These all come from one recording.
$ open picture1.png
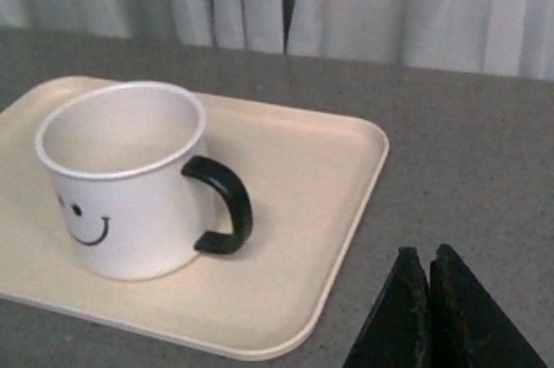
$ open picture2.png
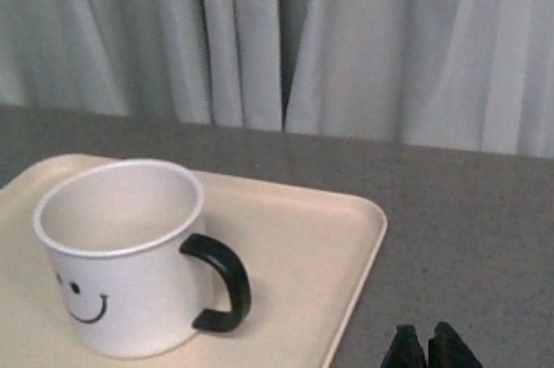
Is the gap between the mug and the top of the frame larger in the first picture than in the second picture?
no
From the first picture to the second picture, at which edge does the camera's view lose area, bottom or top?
bottom
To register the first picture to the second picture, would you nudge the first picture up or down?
down
